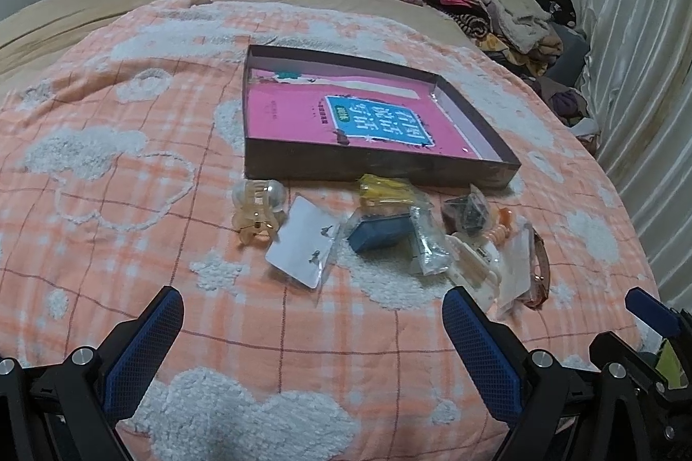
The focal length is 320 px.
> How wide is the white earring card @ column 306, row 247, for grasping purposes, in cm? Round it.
Roughly 4 cm.
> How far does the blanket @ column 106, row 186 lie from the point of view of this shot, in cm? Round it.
22 cm.
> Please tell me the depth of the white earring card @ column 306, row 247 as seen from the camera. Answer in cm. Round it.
Depth: 22 cm.
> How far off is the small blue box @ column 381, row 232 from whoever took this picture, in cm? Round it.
Maybe 22 cm.
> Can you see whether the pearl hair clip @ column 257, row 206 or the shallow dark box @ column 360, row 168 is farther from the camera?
Farther: the shallow dark box
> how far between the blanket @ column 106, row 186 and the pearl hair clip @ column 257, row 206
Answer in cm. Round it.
approx 13 cm
